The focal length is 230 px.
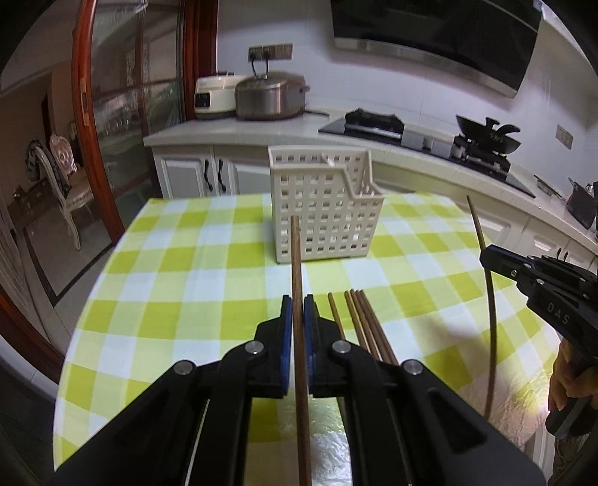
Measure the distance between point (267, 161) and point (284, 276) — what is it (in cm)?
50.9

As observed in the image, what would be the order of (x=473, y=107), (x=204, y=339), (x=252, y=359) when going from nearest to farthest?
(x=252, y=359) < (x=204, y=339) < (x=473, y=107)

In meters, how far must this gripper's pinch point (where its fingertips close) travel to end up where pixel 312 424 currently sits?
0.134

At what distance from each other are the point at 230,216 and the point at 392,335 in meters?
0.343

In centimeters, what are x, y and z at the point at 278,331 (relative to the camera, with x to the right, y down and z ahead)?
(-0.8, 3.4, 8.7)

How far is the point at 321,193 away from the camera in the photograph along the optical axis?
264 millimetres

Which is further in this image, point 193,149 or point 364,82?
point 364,82

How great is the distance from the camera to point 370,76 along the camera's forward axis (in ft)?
2.772

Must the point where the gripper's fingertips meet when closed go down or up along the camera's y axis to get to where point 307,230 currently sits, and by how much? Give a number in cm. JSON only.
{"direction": "up", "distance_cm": 5.5}

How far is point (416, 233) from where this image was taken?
404 mm

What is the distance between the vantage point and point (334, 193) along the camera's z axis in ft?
0.872

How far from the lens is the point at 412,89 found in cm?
80.8

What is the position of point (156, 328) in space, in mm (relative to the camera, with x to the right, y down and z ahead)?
(-174, 101, 232)

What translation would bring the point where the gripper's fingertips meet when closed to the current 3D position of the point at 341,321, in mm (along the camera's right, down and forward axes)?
(51, 53, 127)

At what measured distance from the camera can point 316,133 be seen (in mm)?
630

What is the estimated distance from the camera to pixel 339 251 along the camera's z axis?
329 mm

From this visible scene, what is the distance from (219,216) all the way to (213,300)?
200 millimetres

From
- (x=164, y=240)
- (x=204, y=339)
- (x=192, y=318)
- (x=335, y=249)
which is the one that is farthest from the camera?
(x=164, y=240)

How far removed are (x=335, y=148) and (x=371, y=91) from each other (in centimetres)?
89.9

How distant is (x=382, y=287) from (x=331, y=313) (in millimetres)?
87

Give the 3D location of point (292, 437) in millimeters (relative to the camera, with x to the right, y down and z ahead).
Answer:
(-5, 172, 154)

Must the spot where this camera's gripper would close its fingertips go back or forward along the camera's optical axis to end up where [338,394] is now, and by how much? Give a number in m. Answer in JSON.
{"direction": "back", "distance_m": 0.067}

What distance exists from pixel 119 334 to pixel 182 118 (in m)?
1.364

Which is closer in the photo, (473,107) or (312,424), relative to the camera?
(312,424)

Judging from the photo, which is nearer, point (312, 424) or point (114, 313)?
point (312, 424)

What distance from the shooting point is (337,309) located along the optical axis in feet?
0.892

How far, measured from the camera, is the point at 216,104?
86.1cm
